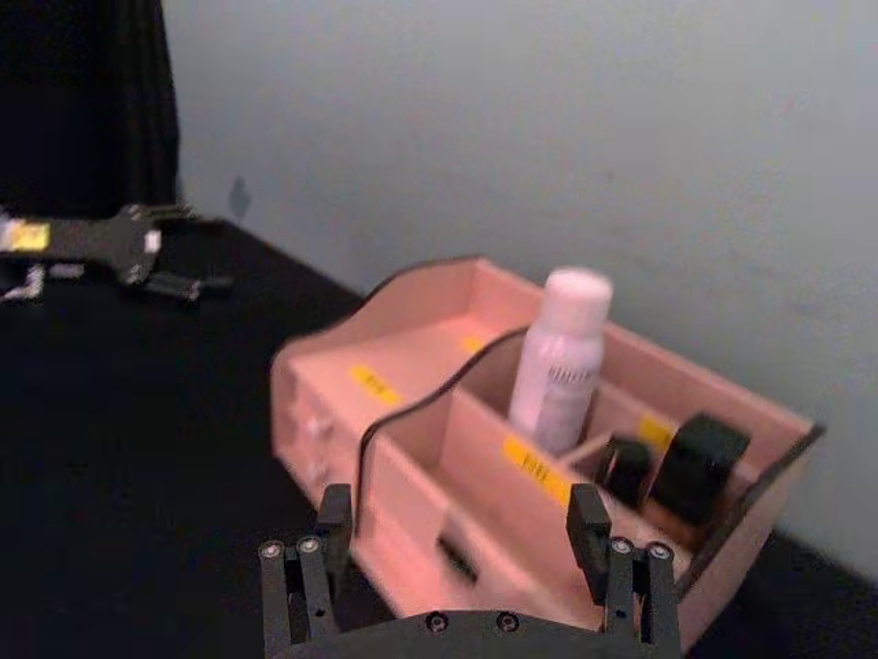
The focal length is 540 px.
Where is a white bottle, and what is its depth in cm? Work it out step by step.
Pixel: (561, 360)
Endpoints: (521, 351), (599, 369)
Size in pixels = √((599 - 521)² + (369 - 351)²) = 80 px
Actual size ≈ 4.2 cm
Distance from the camera = focal length · actual size / size in pixels = 540 · 4.2 / 80 = 28.4 cm
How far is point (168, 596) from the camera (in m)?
0.304
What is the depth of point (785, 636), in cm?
32.4
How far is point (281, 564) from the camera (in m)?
0.129
